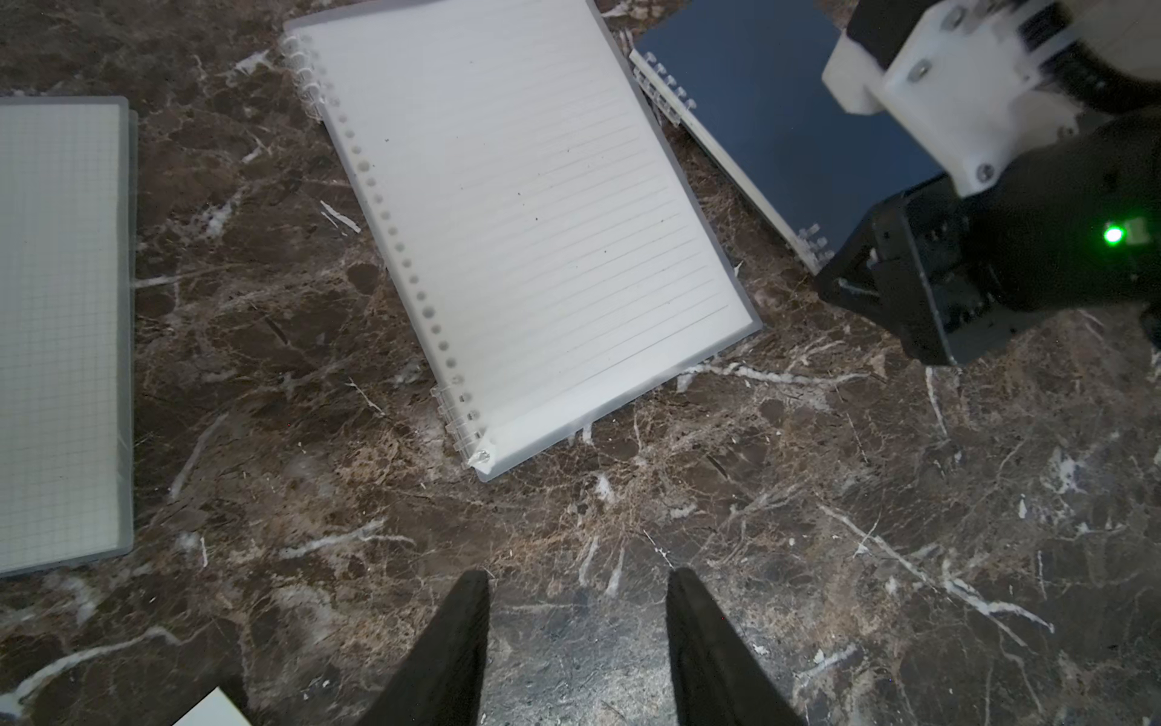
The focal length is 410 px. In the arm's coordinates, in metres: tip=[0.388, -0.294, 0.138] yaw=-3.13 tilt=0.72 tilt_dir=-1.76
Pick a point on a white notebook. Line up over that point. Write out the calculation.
White notebook: at (562, 273)
Where the gripper would land: (534, 521)
Offset right in the picture ≈ 0.013 m
Offset up in the picture ≈ 0.130 m
Picture right, in the arm's axes = (cos(yaw), sin(yaw)) = (cos(-3.13), sin(-3.13)) = (-1.000, -0.012)
Picture up, in the arm's axes = (-sin(yaw), cos(yaw)) = (0.012, -1.000)
Move = offset right · picture right + offset up · picture up = 0.013 · (-1.000, -0.012) + 0.130 · (0.012, -1.000) = (-0.011, -0.130) m
Goal = tip + move = (0.388, -0.294) + (-0.011, -0.130) = (0.377, -0.424) m
Length of the move = √((-0.011)² + (-0.130)²) = 0.130 m
Lined up before moving (within 0.02 m)? 0.130 ≥ 0.02, so no
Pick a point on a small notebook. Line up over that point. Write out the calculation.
Small notebook: at (731, 62)
Where the gripper would land: (534, 521)
Offset right in the picture ≈ 0.125 m
Offset up in the picture ≈ 0.276 m
Picture right, in the arm's axes = (cos(yaw), sin(yaw)) = (cos(-3.13), sin(-3.13)) = (-1.000, -0.012)
Picture up, in the arm's axes = (-sin(yaw), cos(yaw)) = (0.012, -1.000)
Move = offset right · picture right + offset up · picture up = 0.125 · (-1.000, -0.012) + 0.276 · (0.012, -1.000) = (-0.122, -0.278) m
Goal = tip + move = (0.388, -0.294) + (-0.122, -0.278) = (0.266, -0.572) m
Length of the move = √((-0.122)² + (-0.278)²) = 0.304 m
Lined up before moving (within 0.02 m)? 0.304 ≥ 0.02, so no
